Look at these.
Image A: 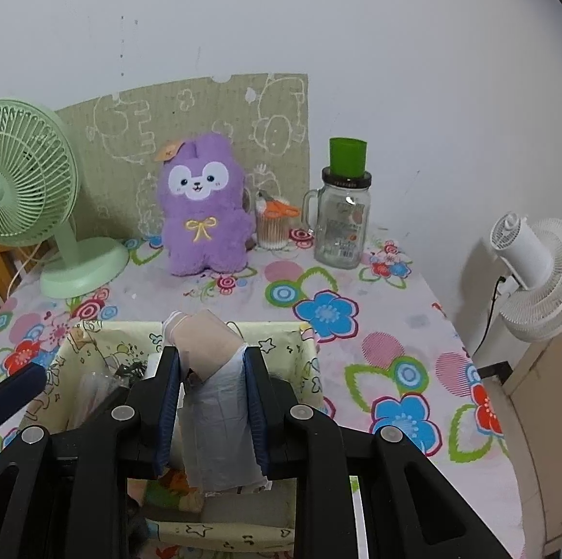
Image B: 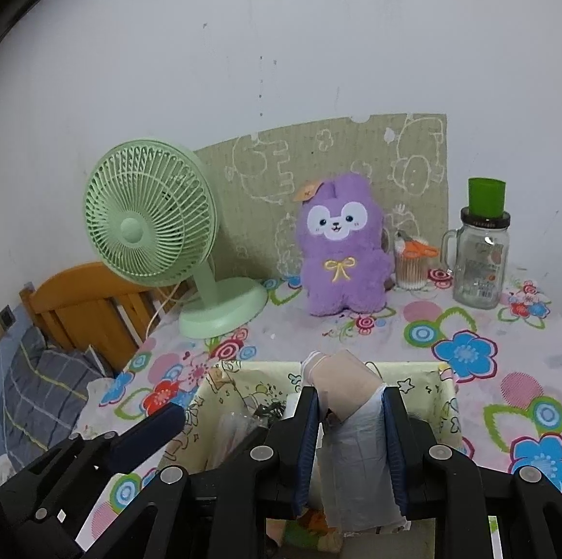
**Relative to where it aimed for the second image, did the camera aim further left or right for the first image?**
Right

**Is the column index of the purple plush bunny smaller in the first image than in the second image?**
Yes

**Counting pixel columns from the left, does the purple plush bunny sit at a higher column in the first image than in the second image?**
No

